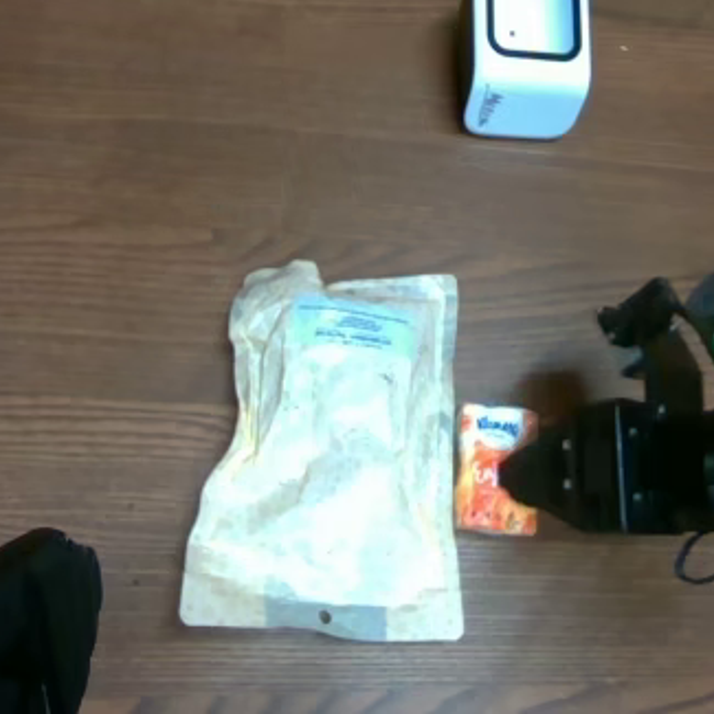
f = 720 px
Tell me whether the pale pouch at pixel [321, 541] is left or right of the end effector. Format: JSON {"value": "left"}
Tell me the along-axis distance from the gripper's tips to the pale pouch. (Unit: mm) Format: JSON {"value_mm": 233}
